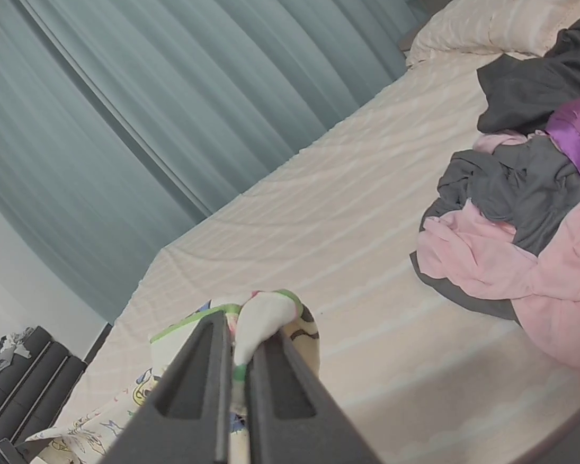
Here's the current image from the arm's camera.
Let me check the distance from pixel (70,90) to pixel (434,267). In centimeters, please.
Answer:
180.2 centimetres
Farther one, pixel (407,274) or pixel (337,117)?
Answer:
Pixel (337,117)
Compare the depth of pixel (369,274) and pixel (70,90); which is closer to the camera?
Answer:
Pixel (369,274)
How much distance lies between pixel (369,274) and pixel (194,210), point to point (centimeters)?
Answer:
129.6 centimetres
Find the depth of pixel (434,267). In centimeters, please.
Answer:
33.1 centimetres
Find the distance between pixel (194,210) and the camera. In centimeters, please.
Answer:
152.5 centimetres
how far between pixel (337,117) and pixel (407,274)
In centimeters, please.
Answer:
108.8 centimetres
